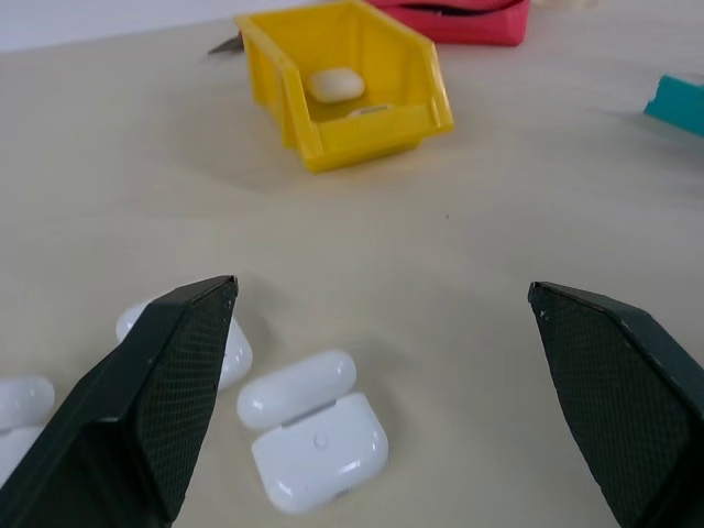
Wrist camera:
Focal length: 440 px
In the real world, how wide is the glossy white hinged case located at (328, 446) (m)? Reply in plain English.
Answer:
The real width of the glossy white hinged case located at (328, 446) is roughly 0.051 m.
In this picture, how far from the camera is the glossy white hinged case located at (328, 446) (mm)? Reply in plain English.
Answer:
The glossy white hinged case located at (328, 446) is at a depth of 170 mm.
